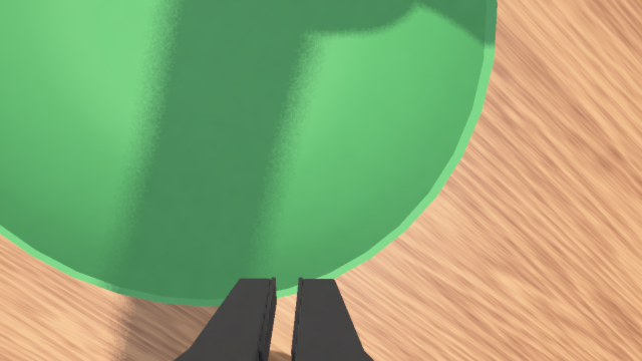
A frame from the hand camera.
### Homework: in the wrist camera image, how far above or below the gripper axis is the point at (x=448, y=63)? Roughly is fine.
up: 0.03 meters

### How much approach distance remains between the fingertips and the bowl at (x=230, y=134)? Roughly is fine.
about 0.10 meters

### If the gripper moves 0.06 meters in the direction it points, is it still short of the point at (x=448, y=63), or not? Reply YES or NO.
YES

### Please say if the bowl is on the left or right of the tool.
left

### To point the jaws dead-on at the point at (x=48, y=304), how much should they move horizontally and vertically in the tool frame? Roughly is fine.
left: 0.12 meters, down: 0.08 meters

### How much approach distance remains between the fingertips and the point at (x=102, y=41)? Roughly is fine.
about 0.10 meters

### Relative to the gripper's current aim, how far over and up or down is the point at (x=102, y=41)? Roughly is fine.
left: 0.07 meters, up: 0.03 meters

